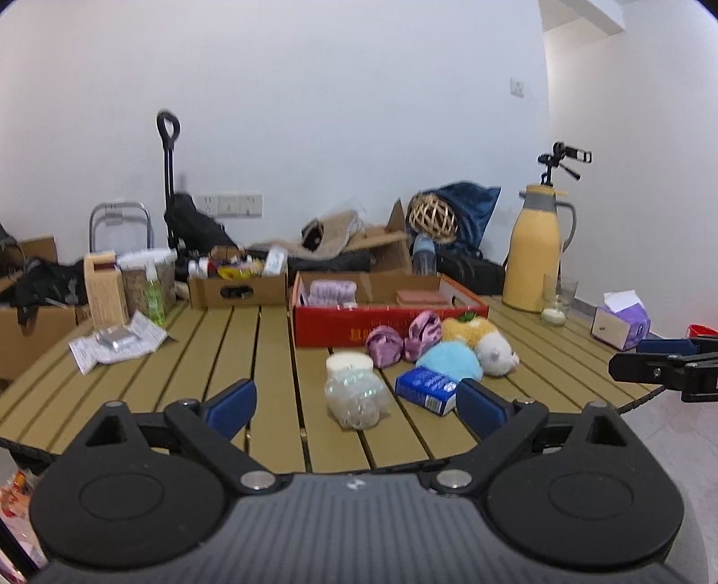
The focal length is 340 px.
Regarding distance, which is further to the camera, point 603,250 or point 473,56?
point 603,250

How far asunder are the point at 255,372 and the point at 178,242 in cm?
72.7

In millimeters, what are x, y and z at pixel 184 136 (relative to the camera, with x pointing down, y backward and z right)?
(-614, -1033, -652)

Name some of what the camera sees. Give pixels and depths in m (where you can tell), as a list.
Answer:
- blue plush (449, 360): 0.430 m
- small blue packet (426, 389): 0.368 m
- brown carton (238, 288): 0.663 m
- round white sponge (349, 363)
- red box (329, 326): 0.502 m
- yellow-and-white plush (485, 342): 0.460 m

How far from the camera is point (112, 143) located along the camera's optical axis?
949 millimetres

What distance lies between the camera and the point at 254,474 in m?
0.061

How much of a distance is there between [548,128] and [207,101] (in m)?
1.584

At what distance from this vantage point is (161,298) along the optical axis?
57.9 cm

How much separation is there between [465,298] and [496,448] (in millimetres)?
575

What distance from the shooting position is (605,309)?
0.550 metres

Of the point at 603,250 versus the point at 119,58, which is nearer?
the point at 119,58

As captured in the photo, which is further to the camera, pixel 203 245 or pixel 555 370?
pixel 203 245

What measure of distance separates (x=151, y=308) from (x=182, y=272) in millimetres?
249

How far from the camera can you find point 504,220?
1.431 metres

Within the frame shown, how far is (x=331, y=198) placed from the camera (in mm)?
1239

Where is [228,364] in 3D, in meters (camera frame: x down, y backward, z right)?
(0.091, -0.446, -0.183)

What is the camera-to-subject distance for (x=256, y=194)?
3.842ft

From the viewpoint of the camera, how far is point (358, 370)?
353 millimetres
